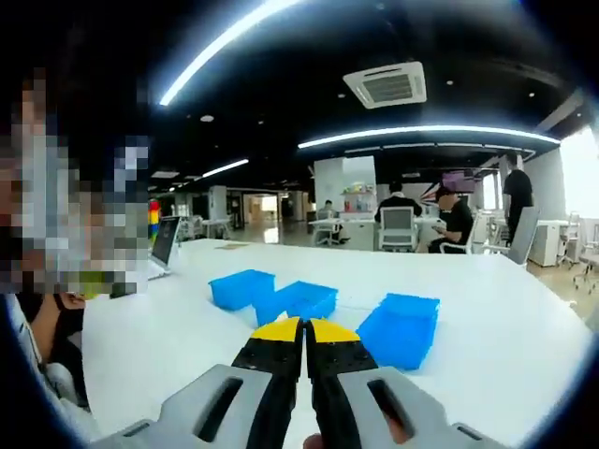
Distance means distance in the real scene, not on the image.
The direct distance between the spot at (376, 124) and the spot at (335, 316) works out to 354 cm.
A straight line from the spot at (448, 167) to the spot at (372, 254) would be 513 cm long.
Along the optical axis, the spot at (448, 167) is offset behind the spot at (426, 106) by 204 cm.
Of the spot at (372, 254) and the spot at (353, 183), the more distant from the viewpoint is the spot at (353, 183).
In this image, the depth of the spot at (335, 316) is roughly 43 cm.
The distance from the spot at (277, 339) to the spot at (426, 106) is 333 cm.
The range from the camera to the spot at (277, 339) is 8 cm.
